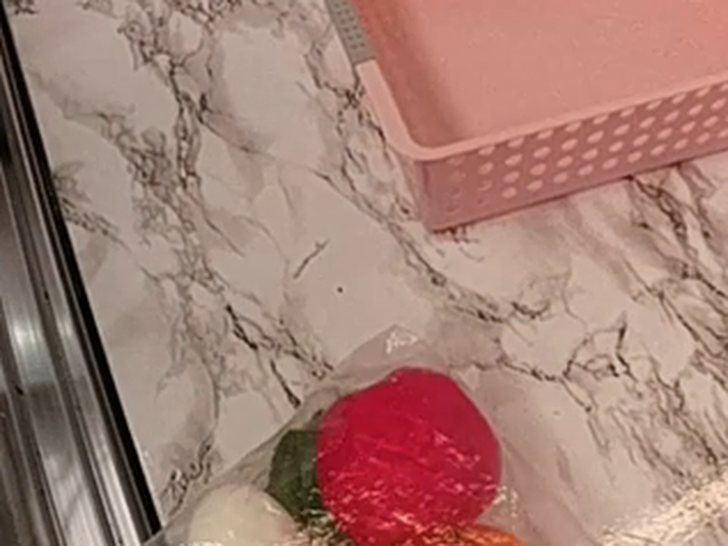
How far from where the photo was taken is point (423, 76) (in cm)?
46.7

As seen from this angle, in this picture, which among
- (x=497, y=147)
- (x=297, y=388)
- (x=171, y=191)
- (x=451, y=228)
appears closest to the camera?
(x=497, y=147)

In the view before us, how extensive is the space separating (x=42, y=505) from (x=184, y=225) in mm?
174

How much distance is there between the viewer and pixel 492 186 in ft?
1.28

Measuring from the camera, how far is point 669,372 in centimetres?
37.7

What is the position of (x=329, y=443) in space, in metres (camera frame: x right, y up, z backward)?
(-0.013, -0.066, -0.304)

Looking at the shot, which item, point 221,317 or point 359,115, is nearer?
point 221,317

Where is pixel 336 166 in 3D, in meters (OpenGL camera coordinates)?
(-0.015, 0.060, -0.449)

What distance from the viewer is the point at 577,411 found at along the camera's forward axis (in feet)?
1.22

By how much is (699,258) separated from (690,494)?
12.5 centimetres

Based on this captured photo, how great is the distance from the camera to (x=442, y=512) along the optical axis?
288 mm

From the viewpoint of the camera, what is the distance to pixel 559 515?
13.82 inches

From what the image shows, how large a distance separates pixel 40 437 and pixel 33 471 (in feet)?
0.06

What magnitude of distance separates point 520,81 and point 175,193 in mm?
215

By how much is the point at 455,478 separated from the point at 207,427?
0.476 ft

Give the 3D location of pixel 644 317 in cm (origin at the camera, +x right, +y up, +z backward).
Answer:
(14.4, -2.2, -39.1)

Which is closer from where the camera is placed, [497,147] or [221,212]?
[497,147]

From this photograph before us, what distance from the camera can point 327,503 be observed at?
0.960 feet

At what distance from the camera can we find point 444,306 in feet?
1.32

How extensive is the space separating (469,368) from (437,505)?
0.11 m

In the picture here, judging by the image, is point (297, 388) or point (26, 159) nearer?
point (297, 388)

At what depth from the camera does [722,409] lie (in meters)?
0.37

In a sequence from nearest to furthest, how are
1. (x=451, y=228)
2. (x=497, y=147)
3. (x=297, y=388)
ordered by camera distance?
(x=497, y=147)
(x=297, y=388)
(x=451, y=228)
